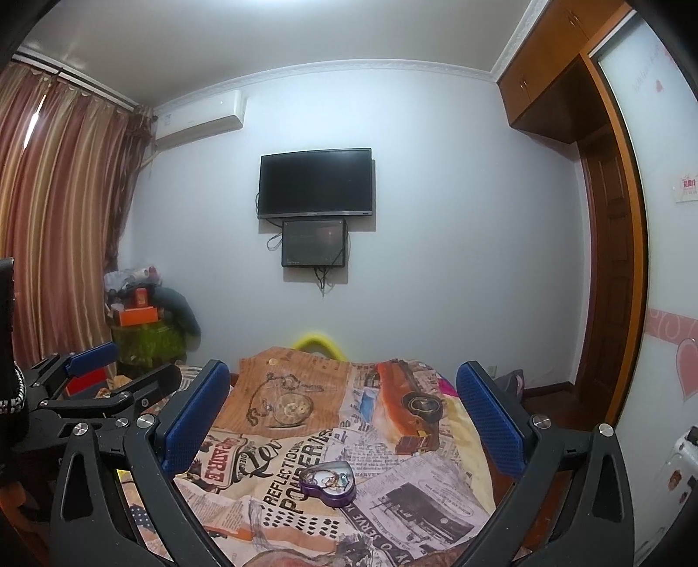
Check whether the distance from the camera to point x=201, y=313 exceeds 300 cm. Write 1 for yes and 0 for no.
0

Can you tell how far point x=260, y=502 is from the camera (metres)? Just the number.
0.323

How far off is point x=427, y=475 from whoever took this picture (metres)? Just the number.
0.397

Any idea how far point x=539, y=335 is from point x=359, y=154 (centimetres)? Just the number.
175.1

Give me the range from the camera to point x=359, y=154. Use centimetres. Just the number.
150.2

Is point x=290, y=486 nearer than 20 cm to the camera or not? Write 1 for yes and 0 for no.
0

